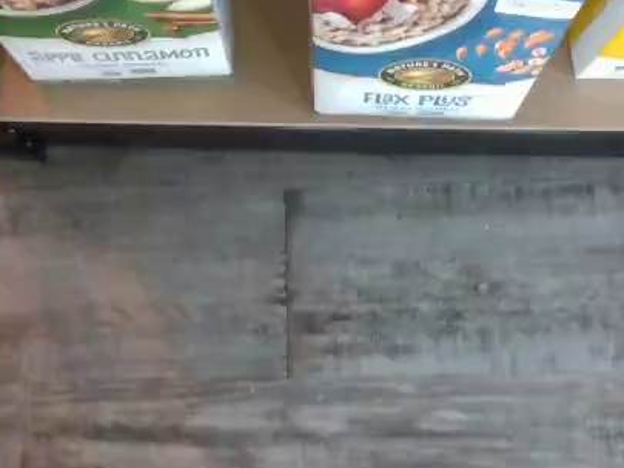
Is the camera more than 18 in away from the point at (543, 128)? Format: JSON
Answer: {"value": true}
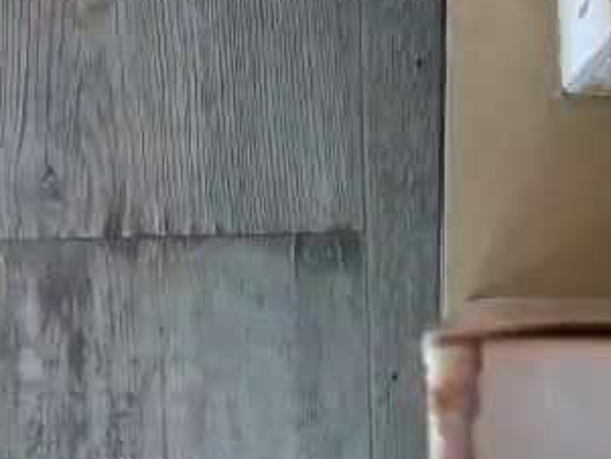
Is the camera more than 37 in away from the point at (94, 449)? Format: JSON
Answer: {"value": false}
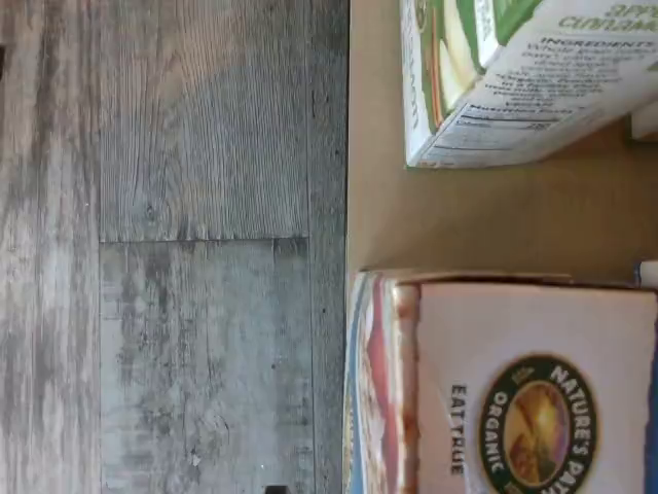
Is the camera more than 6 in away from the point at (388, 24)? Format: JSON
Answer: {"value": true}
